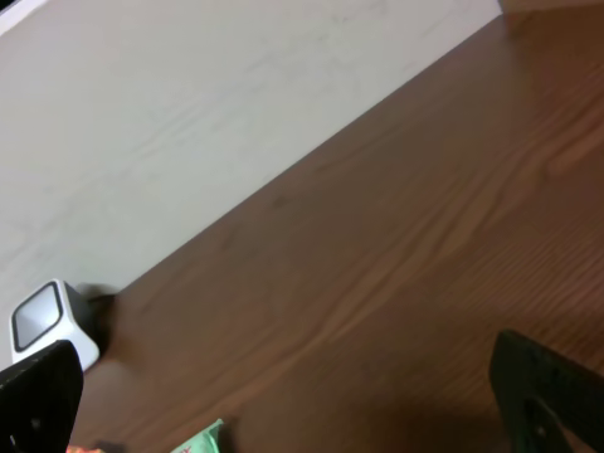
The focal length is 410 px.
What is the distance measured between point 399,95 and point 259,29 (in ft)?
0.732

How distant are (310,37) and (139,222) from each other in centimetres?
36.0

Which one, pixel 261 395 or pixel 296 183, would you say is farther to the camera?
pixel 296 183

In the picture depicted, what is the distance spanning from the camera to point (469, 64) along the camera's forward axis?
0.563 metres

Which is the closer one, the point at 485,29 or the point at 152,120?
the point at 152,120

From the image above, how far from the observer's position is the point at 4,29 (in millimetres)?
459

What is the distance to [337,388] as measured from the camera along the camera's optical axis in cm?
28.8

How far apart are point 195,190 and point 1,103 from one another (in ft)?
0.868

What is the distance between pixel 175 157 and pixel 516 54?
46.2cm

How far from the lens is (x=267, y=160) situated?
2.014 feet

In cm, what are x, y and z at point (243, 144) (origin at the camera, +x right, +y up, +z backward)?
(-8.6, 12.1, -59.3)

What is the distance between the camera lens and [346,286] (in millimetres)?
361

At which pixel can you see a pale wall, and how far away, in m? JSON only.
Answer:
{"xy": [131, 139], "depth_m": 0.544}

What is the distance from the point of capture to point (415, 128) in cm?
50.7

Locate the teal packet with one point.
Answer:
(204, 442)

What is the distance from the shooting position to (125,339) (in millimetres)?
496

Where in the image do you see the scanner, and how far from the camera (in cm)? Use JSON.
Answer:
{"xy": [49, 320], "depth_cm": 48.3}

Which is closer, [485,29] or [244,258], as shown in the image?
[244,258]

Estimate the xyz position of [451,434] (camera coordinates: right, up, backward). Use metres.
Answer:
(0.082, -0.114, -0.228)

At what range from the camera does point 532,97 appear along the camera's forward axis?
1.405 ft
